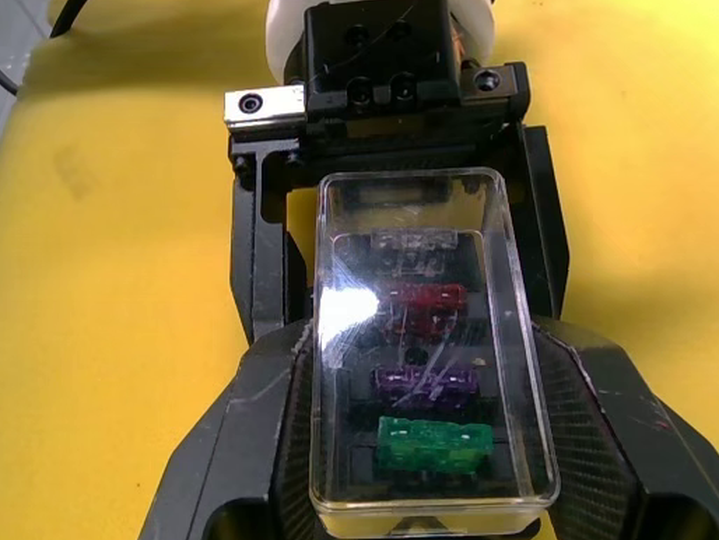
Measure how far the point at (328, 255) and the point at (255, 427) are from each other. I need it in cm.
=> 4.8
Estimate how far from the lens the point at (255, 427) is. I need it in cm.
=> 6.6
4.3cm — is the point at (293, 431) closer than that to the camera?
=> No.
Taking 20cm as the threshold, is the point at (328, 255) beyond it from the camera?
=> No.
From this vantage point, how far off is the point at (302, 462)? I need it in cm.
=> 7.6
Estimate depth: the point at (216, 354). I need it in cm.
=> 13.8
